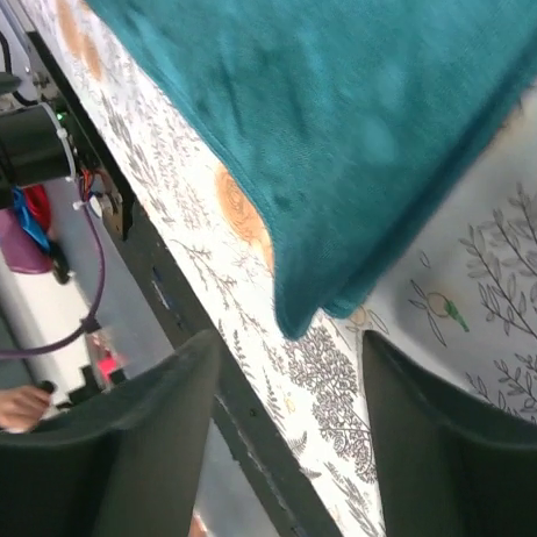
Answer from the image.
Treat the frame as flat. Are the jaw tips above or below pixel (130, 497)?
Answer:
The jaw tips appear above pixel (130, 497) in the frame.
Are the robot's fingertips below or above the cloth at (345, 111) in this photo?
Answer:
The robot's fingertips appear below the cloth at (345, 111) in the photo.
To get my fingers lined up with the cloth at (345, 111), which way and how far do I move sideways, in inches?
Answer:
0.6 in right.
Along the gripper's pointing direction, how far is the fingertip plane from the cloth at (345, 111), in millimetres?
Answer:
41 mm or so.
